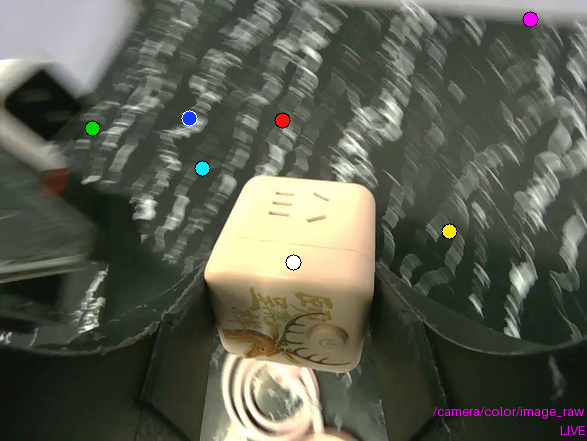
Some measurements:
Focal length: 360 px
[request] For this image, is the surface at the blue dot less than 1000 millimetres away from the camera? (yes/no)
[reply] yes
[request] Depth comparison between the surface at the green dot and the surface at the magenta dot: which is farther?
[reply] the surface at the green dot
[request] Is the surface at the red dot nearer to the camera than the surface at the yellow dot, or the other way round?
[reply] the surface at the yellow dot
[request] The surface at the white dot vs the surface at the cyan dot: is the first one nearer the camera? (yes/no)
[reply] yes
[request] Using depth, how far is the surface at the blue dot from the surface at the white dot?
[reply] 494 millimetres
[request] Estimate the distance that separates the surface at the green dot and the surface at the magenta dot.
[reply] 663 millimetres
